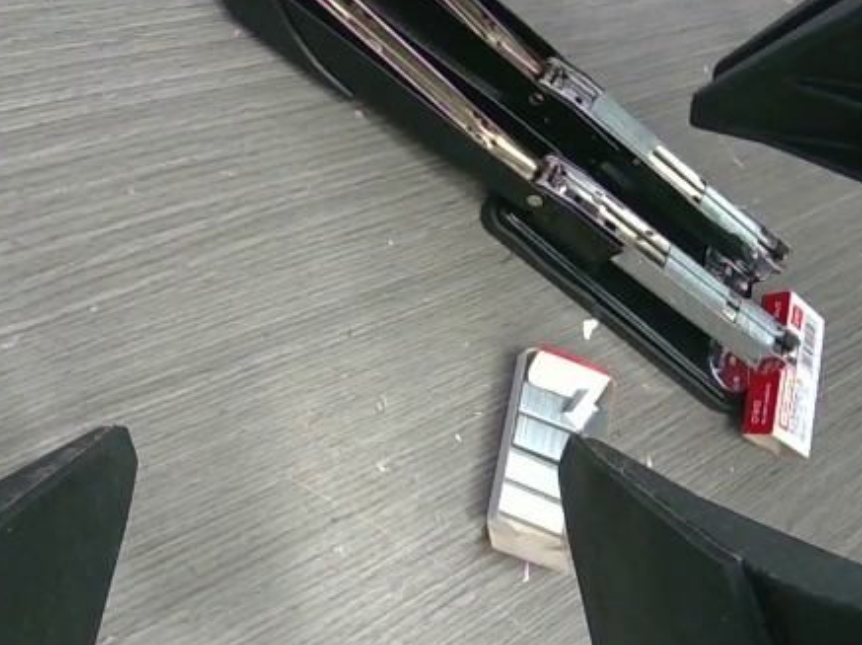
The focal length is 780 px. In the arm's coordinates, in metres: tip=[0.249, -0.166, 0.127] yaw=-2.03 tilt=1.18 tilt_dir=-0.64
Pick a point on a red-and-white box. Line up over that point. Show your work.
Red-and-white box: pixel (778, 423)
Spot straight below the gripper: (205, 493)
Offset right in the picture ≈ 0.243 m
Offset up in the picture ≈ 0.040 m
Picture right, in the arm's axes = (cos(yaw), sin(yaw)) = (cos(-2.03), sin(-2.03)) = (-0.443, -0.896)
Picture up, in the arm's axes = (-sin(yaw), cos(yaw)) = (0.896, -0.443)
Move = offset right * picture right + offset up * picture up = 0.243 * (-0.443, -0.896) + 0.040 * (0.896, -0.443) = (-0.072, -0.235) m
New position = tip + move = (0.249, -0.166) + (-0.072, -0.235) = (0.177, -0.401) m
Length of the move = sqrt((-0.072)^2 + (-0.235)^2) = 0.246 m
Already lined up (within 0.02 m)? 0.246 >= 0.02, so no
